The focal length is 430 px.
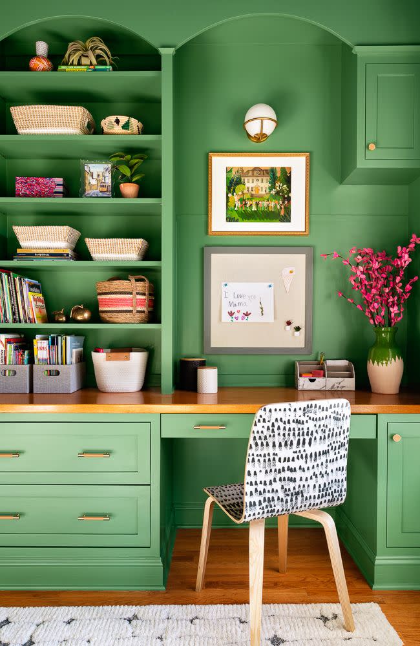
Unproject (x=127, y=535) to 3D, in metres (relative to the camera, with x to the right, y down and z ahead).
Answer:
(-0.37, 0.95, 1.94)

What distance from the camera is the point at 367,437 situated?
1940mm

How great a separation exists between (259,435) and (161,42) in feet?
6.14

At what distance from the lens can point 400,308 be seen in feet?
7.32

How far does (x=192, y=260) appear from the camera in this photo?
8.24 ft

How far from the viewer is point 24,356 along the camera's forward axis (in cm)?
224

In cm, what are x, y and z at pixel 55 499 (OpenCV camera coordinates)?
(-69, 79, 194)

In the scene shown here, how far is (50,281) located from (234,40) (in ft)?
5.64

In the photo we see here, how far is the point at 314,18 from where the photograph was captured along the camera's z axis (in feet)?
6.77

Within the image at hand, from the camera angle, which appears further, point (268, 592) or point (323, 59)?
point (323, 59)

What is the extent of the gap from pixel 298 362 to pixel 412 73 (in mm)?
1542

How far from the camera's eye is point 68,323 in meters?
2.18

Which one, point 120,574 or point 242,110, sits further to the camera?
point 242,110

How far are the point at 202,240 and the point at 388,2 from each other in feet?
4.75

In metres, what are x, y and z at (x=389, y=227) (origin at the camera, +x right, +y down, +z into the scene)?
(1.03, -0.55, 2.49)

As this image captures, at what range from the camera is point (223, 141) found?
2504 mm

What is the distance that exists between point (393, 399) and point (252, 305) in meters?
0.89

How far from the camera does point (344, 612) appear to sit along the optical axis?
5.52ft

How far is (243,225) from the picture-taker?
248cm

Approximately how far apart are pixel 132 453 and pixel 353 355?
4.48 ft

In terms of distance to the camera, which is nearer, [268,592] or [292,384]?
[268,592]
